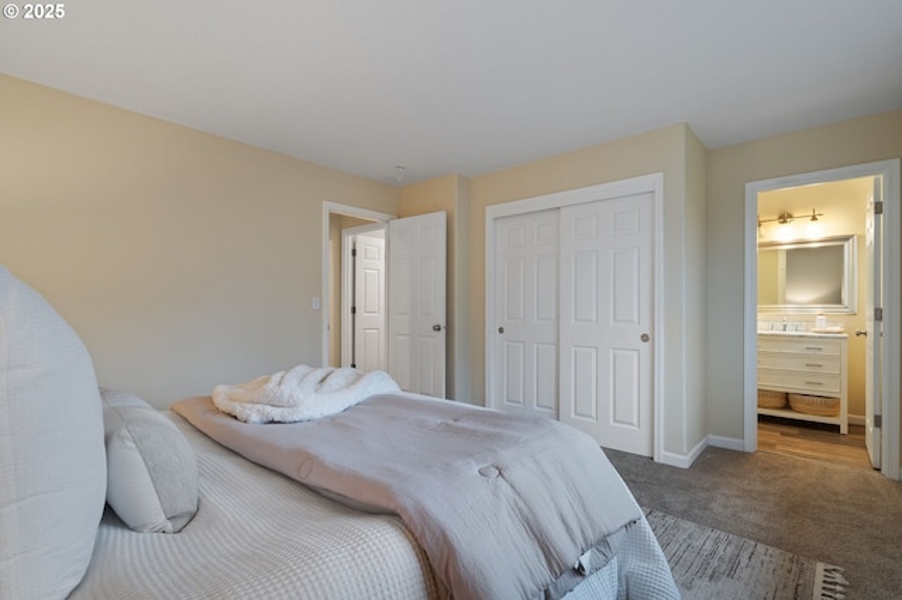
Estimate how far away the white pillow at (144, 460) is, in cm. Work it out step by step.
Edges: (136, 396), (143, 532)
Real span ≈ 32.1 cm
Span in pixels = √((143 − 136)² + (532 − 396)²) = 136 px
Focal length ≈ 420 px
Distance from the camera = focal length × real span ÷ span in pixels = 420 × 32.1 ÷ 136 = 99.1 cm
